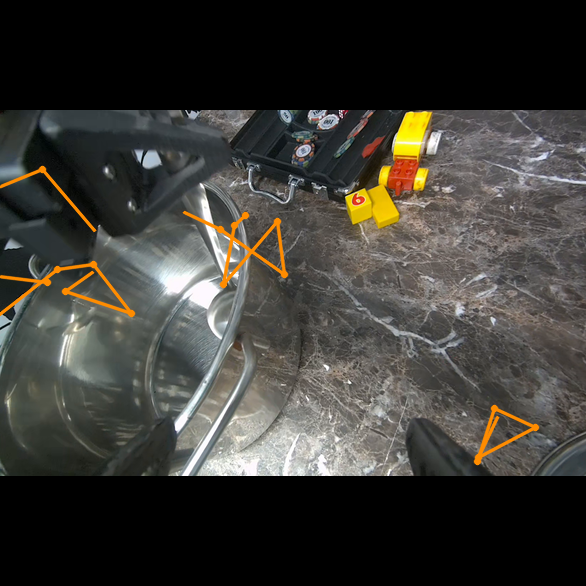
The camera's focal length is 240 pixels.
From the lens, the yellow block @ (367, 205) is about 33 cm away.
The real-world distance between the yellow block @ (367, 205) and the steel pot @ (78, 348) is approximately 40 cm.
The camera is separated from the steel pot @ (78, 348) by 27 cm.
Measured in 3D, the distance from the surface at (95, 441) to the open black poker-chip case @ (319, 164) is 44 cm.
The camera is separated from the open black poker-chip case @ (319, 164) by 39 cm.
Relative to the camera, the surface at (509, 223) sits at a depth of 29 cm.
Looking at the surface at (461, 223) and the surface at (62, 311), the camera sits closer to the surface at (62, 311).
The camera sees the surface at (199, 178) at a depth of 12 cm.
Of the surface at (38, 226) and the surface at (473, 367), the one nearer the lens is the surface at (38, 226).
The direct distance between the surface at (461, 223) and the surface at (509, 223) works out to 5 cm.
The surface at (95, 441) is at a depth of 24 cm.
